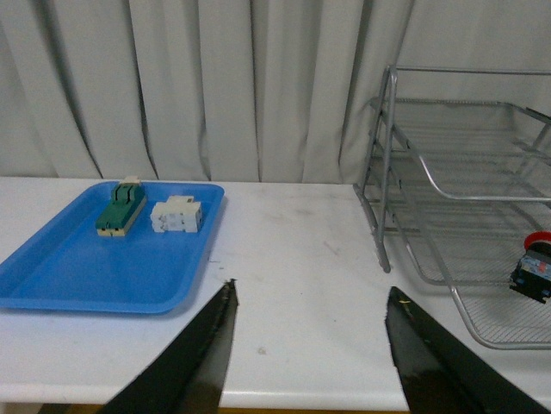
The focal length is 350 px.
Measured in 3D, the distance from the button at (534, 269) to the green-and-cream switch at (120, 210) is 57.8 cm.
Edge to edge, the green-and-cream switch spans 5.3 cm.
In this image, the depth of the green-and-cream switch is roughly 58.4 cm.
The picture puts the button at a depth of 33.2 cm.
